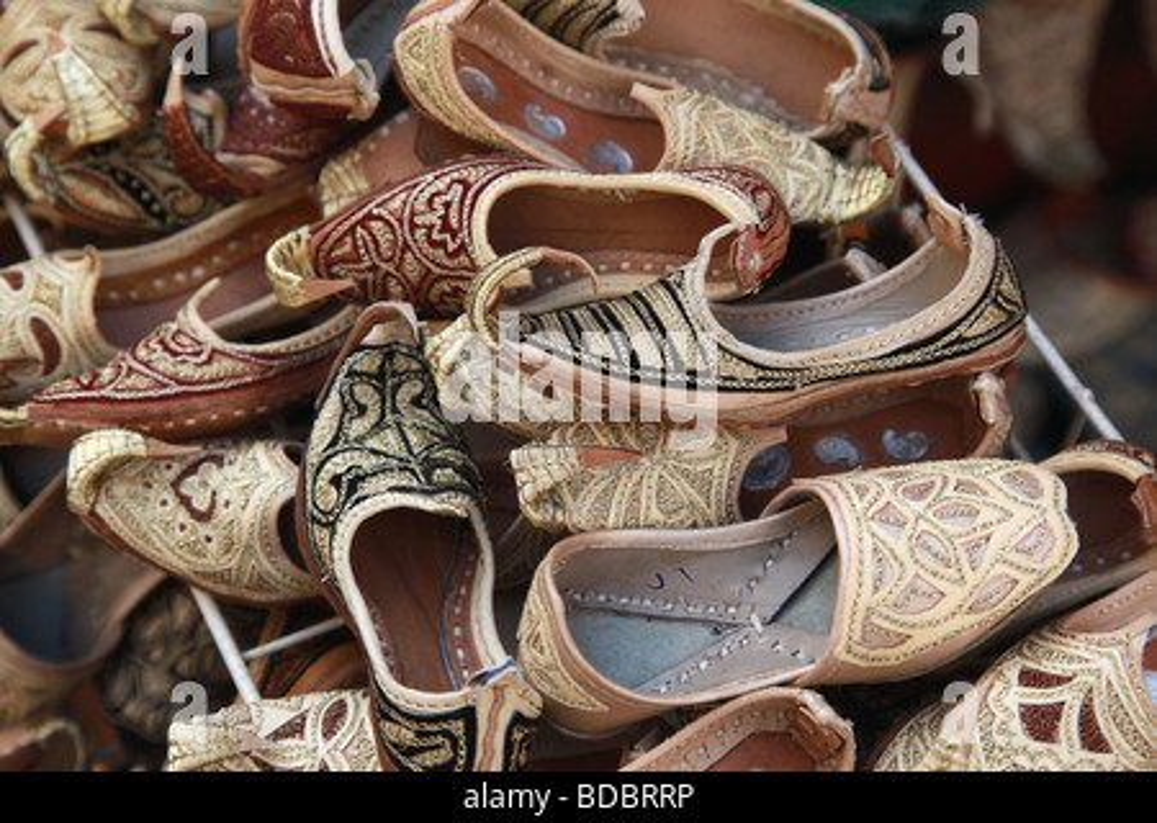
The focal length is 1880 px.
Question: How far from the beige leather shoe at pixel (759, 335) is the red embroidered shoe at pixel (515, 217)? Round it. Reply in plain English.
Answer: Around 13 centimetres.

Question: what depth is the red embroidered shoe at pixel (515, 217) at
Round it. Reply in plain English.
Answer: The camera is 91 centimetres from the red embroidered shoe at pixel (515, 217).

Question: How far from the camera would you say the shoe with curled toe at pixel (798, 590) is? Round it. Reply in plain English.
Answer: 87 centimetres.

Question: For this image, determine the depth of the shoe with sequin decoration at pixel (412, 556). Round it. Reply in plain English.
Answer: I'd estimate 89 centimetres.

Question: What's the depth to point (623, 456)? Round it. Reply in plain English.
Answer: It's roughly 81 centimetres from the lens.

